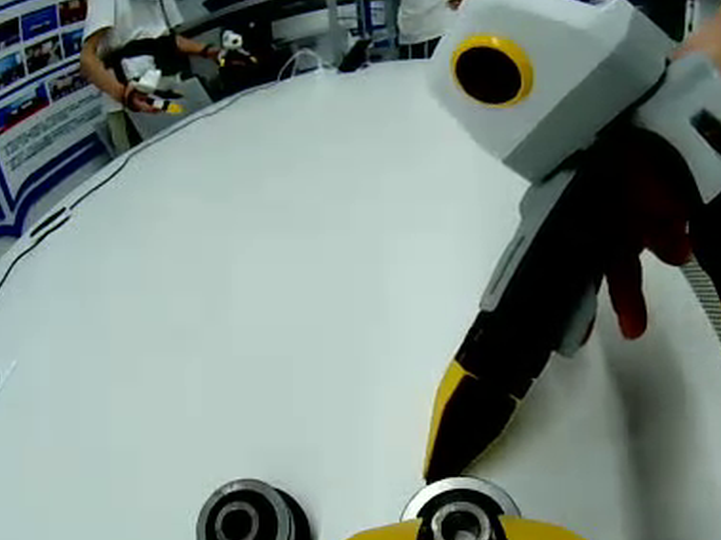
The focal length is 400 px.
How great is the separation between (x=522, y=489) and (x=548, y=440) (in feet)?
0.085

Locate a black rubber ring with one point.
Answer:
(252, 533)

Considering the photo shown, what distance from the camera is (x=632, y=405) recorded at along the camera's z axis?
14.3 centimetres

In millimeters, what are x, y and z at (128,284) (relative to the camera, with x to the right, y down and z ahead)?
(-219, 4, 333)

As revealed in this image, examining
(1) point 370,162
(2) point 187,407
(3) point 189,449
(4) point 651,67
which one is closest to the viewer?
(4) point 651,67

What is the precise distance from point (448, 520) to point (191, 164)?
658 millimetres

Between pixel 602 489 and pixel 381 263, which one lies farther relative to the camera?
pixel 381 263

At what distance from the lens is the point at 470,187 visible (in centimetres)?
34.4

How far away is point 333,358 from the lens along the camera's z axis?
0.207 m

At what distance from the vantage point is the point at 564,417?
0.149m

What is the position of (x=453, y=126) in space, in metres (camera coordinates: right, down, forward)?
(0.116, -0.197, 0.513)

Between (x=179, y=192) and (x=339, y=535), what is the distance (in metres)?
0.493

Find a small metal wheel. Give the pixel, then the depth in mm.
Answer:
(461, 527), 111 mm

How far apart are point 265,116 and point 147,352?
69.0 cm

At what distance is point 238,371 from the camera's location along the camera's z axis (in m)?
0.213

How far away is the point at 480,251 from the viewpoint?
0.852 ft

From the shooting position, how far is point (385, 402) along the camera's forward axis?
0.177 m

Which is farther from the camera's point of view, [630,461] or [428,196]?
[428,196]

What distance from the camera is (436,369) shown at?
0.613ft
